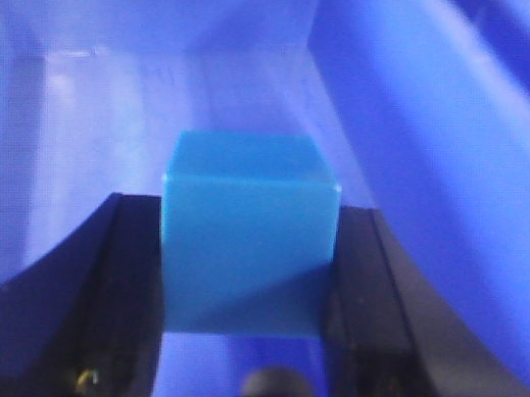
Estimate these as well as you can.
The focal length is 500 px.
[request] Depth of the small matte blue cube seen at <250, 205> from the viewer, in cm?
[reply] 9.3cm
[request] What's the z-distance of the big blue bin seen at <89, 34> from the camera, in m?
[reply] 0.499m
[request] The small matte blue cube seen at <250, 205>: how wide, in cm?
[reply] 3.2cm
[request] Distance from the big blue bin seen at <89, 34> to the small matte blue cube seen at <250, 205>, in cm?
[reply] 44.5cm
